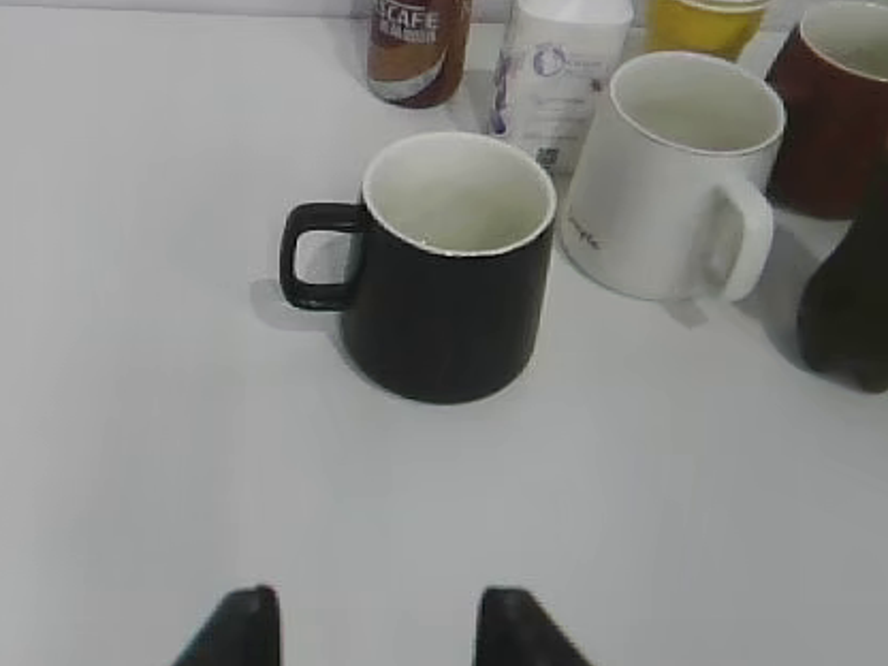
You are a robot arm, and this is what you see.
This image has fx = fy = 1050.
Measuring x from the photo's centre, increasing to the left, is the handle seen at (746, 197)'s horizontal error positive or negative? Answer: Negative.
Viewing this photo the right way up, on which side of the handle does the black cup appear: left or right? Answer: Left.
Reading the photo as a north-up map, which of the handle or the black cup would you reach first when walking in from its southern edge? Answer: The black cup.
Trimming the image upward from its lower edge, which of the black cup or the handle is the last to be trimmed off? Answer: The handle.
